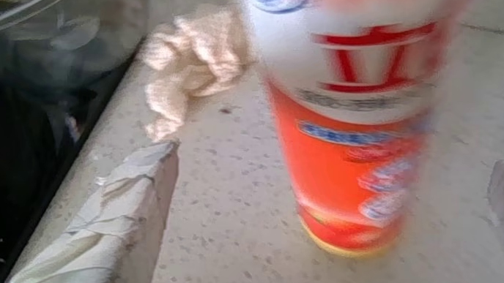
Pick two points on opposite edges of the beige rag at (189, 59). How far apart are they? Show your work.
Actual span ~ 7.9 cm
Edge pixels: (146, 97), (238, 19)
Span in the image = sqrt((238 - 146)**2 + (97 - 19)**2) = 121 px
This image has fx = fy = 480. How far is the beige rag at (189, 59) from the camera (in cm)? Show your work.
Depth = focal length * actual span / span in the image = 480 * 7.9 / 121 = 31.3 cm
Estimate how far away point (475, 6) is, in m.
0.312
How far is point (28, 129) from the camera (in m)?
0.301
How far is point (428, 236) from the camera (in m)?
0.253
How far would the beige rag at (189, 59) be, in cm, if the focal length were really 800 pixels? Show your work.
Depth = focal length * actual span / span in the image = 800 * 7.9 / 121 = 52.2 cm
